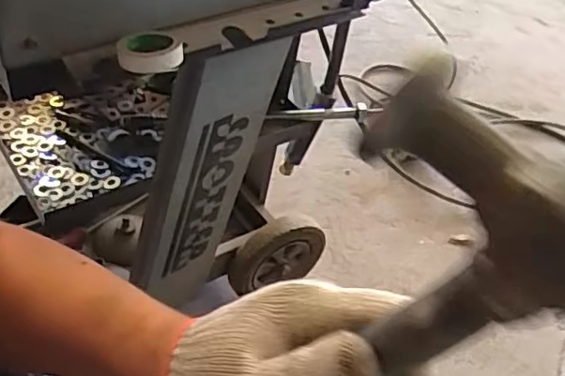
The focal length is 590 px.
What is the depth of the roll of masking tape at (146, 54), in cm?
53.7
